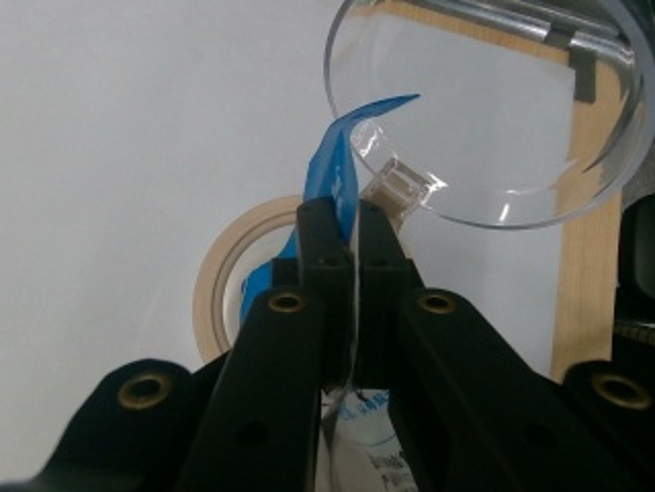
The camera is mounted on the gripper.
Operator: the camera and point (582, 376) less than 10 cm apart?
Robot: Yes.
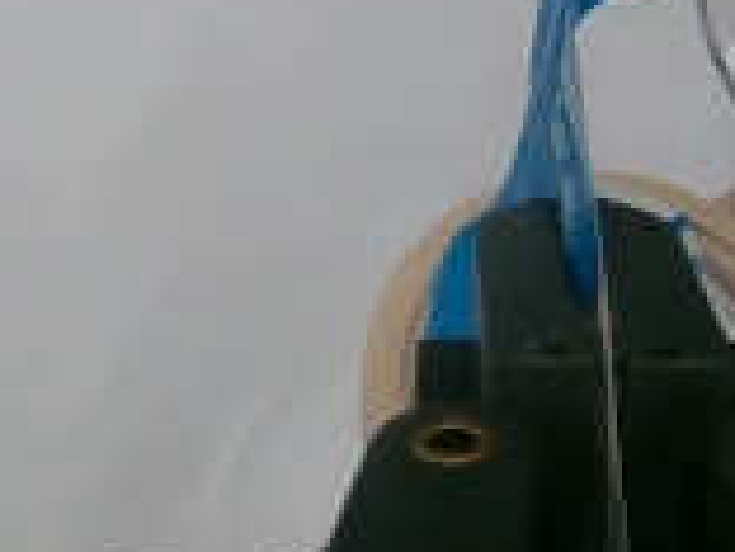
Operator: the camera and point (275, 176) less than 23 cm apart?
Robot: No.
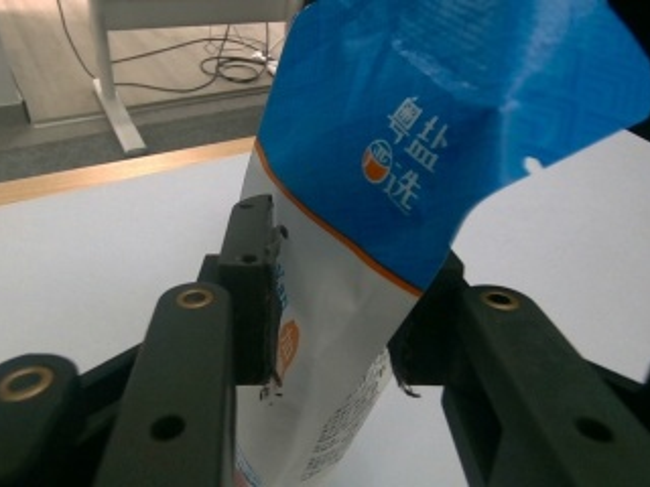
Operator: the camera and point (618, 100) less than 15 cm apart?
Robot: Yes.
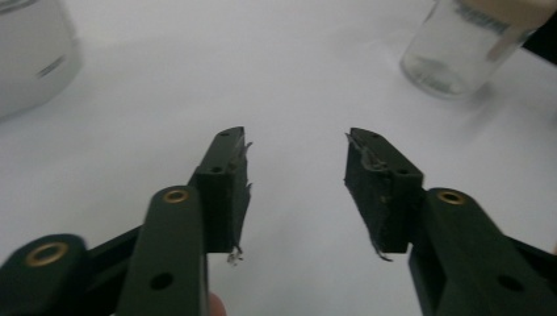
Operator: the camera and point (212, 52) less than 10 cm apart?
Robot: No.
